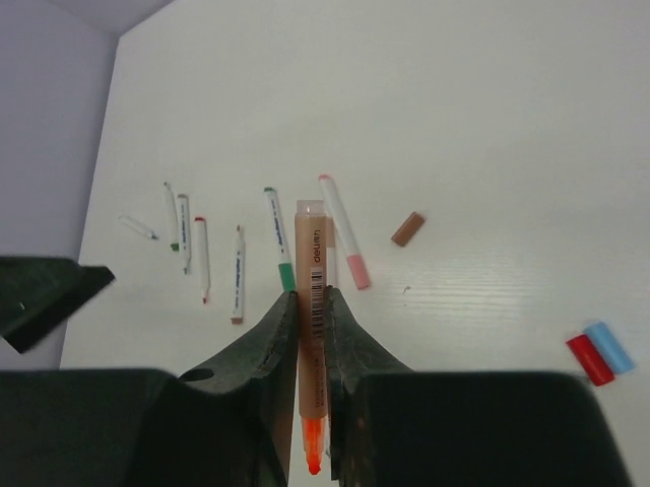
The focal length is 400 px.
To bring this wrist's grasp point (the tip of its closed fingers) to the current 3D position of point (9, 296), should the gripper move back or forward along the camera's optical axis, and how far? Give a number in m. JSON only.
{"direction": "forward", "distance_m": 0.041}

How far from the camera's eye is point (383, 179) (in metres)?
0.365

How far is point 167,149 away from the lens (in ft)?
1.965

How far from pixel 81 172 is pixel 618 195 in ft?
2.663

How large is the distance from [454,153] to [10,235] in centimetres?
69.9

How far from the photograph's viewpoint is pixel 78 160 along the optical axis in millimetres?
735

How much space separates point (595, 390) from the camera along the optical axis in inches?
9.61

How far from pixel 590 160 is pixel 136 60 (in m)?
0.751

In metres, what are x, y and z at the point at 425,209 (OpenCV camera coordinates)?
(0.082, -0.031, 0.335)

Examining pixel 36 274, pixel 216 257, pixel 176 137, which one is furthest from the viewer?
pixel 176 137

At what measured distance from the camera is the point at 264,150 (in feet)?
1.533

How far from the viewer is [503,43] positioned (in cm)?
32.2

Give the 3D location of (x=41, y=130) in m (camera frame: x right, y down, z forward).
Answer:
(-0.495, -0.201, 0.687)

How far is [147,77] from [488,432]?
2.587 ft

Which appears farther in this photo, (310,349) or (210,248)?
(210,248)

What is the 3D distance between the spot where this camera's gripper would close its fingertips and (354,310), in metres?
0.213

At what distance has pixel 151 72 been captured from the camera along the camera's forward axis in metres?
0.677

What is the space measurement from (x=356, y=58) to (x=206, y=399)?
427mm

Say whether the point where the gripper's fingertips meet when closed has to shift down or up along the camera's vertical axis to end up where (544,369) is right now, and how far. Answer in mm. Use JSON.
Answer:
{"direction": "down", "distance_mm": 62}

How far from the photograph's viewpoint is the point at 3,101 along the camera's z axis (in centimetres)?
64.6

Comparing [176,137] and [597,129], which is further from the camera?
[176,137]

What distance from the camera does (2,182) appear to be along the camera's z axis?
0.641m

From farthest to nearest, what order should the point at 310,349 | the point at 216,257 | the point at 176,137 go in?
the point at 176,137 → the point at 216,257 → the point at 310,349

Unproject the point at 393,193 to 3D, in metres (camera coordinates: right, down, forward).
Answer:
(0.059, -0.047, 0.355)

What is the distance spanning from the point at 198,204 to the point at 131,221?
0.165m

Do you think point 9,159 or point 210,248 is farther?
point 9,159

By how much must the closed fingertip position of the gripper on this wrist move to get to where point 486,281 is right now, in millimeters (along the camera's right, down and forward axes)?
(123, 7, 145)
